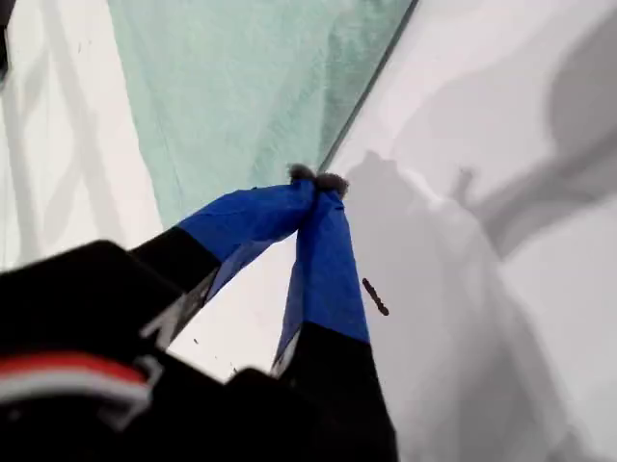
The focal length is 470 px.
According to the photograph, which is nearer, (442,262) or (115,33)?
(442,262)

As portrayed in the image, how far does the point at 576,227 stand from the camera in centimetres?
12.9

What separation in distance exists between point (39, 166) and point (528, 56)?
1.471 ft

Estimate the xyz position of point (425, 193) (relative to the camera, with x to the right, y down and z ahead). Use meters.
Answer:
(0.040, -0.012, 0.159)

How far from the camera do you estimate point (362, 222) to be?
177 mm

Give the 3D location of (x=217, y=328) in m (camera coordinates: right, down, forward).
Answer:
(-0.047, 0.053, 0.253)

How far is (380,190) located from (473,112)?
4.2 centimetres

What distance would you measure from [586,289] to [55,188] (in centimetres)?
42.6

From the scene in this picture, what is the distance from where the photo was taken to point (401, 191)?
165mm

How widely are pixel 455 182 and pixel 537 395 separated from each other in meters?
0.068

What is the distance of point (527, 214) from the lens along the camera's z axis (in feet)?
0.449

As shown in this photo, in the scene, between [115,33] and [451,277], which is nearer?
[451,277]

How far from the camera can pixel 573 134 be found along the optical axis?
12.6 cm

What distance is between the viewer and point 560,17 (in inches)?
5.00

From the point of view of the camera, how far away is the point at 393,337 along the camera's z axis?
0.171m

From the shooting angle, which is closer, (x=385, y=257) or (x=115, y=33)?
(x=385, y=257)

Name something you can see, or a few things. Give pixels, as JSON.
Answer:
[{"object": "shirt", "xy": [252, 87]}]

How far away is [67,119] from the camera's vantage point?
40.2 centimetres
